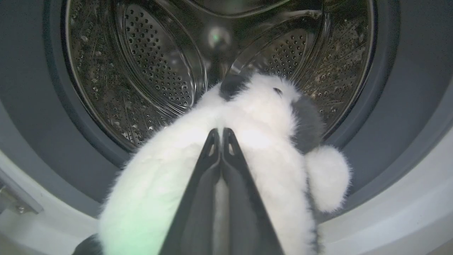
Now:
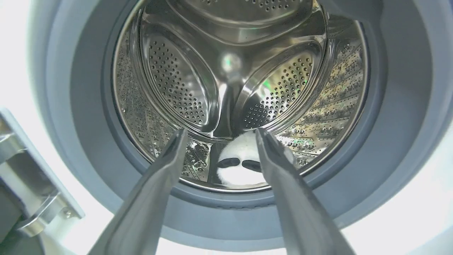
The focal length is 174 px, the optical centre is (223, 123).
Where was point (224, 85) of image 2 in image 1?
[211, 63]
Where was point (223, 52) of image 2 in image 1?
[209, 25]
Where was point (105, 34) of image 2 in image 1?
out of view
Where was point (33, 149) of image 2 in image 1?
out of view
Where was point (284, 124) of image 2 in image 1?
hidden
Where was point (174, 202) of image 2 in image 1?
hidden
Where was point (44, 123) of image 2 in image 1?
out of view
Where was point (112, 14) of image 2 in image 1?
out of view
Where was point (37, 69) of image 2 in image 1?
out of view
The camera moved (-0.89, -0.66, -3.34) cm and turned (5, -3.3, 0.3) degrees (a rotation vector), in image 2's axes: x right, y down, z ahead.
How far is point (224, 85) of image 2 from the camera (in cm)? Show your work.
Match in image 1: (211, 63)
Lens distortion: small
Without the rotation = (211, 63) rotated by (-5, 3.3, -0.3) degrees = (221, 80)
Disparity in y = 80 − 85 = -5 px, too small to triangulate
Depth by eye ≈ 51.1 cm
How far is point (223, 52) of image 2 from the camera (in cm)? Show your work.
Match in image 1: (209, 25)
Lens distortion: small
Without the rotation = (209, 25) rotated by (-5, 3.3, -0.3) degrees = (219, 44)
Disparity in y = 44 − 52 = -8 px, too small to triangulate
Depth by eye ≈ 46.6 cm
